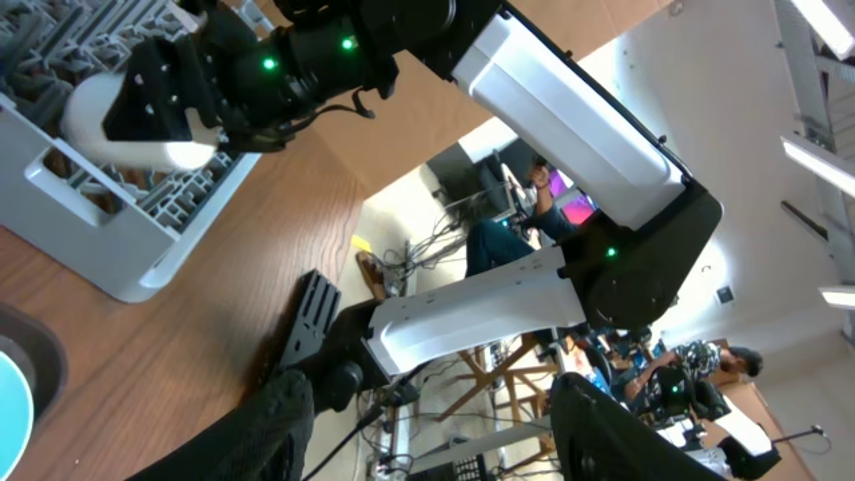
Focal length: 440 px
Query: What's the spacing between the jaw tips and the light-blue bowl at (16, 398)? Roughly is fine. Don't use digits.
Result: Thirteen inches
